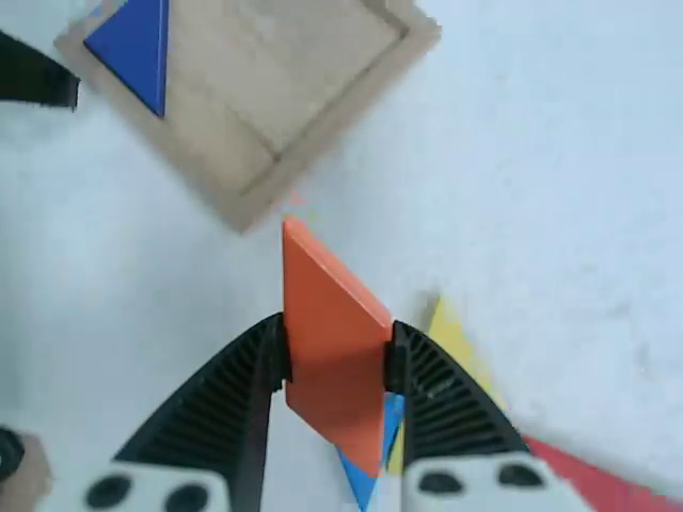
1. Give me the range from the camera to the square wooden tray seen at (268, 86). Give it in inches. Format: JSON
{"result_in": 8.0}
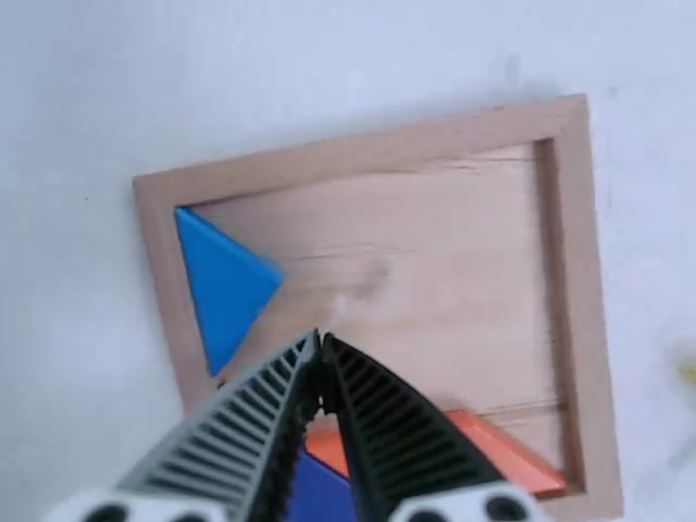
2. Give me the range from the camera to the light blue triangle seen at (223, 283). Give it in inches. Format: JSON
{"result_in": 5.5}
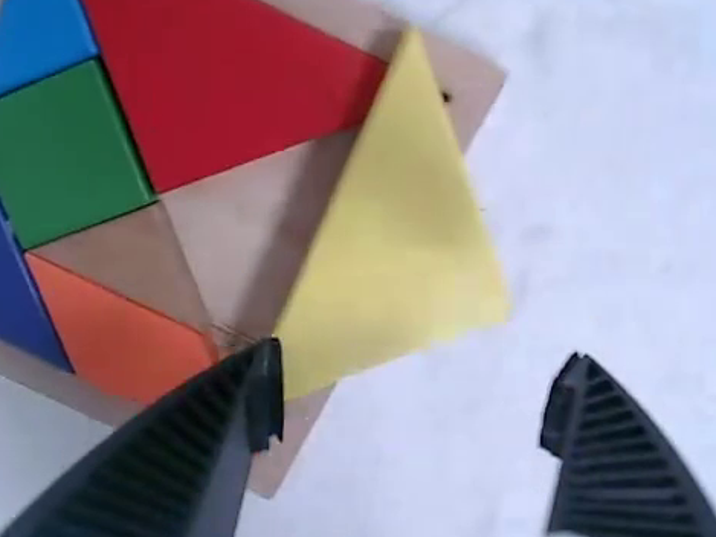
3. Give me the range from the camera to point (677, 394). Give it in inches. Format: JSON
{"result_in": 7.0}
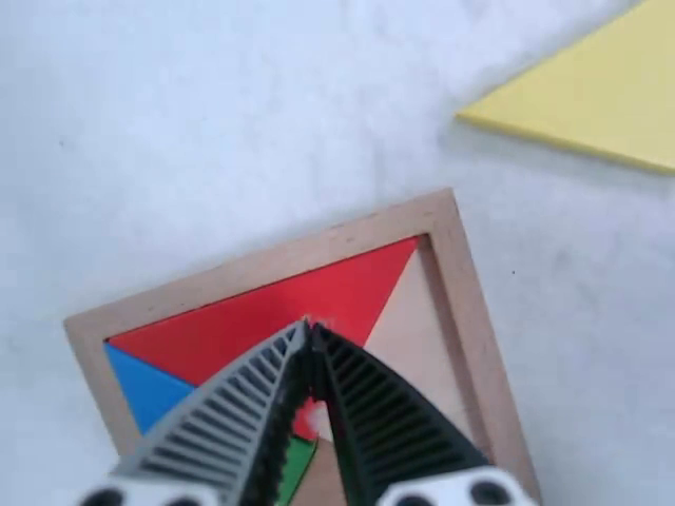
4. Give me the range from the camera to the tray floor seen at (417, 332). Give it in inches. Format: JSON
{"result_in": 5.6}
